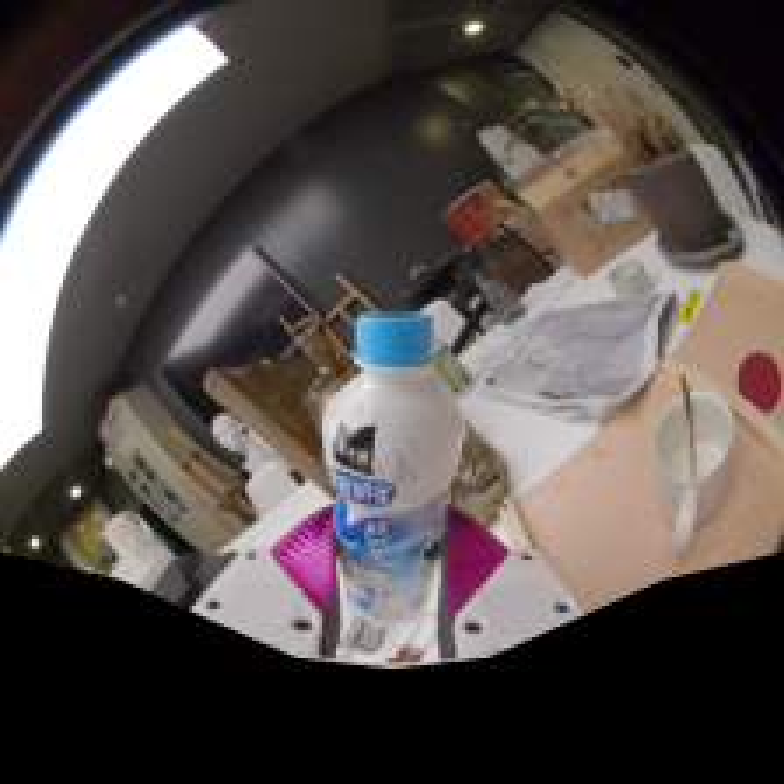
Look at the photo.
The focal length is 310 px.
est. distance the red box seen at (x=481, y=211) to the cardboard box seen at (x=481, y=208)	25 mm
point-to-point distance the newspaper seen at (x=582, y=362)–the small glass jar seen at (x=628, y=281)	181 mm
